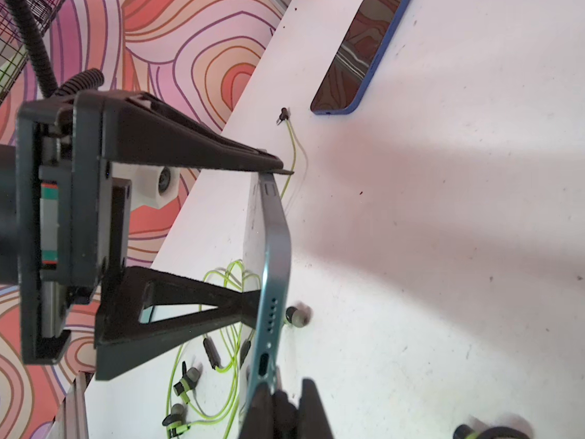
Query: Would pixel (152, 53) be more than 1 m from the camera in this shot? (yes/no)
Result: no
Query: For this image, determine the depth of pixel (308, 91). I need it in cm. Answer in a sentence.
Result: Pixel (308, 91) appears at a camera distance of 42.8 cm.
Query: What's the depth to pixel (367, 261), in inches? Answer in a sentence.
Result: Relative to the camera, pixel (367, 261) sits at a depth of 9.9 in.
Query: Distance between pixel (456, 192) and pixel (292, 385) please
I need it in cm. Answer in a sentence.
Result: The 3D distance between pixel (456, 192) and pixel (292, 385) comes to 16.6 cm.
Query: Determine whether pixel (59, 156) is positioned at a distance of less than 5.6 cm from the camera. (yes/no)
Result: no
